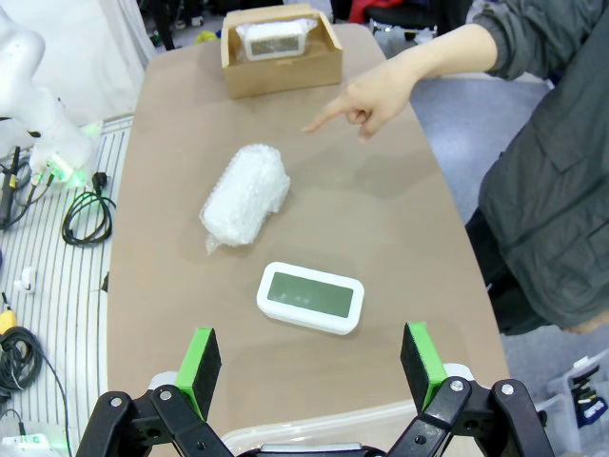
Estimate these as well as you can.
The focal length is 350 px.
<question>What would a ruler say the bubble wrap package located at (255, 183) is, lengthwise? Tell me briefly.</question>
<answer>Looks like 181 mm.</answer>
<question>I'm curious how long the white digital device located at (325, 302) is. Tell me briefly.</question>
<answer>136 mm.</answer>
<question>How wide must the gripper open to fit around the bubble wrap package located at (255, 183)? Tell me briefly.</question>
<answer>Maybe 89 mm.</answer>
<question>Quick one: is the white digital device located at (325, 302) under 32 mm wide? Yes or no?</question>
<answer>no</answer>
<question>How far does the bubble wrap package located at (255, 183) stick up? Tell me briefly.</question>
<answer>I'd say 84 mm.</answer>
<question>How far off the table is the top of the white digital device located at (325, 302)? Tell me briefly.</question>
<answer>Its top is 47 mm up.</answer>
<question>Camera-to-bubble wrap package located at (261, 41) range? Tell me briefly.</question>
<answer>Around 691 mm.</answer>
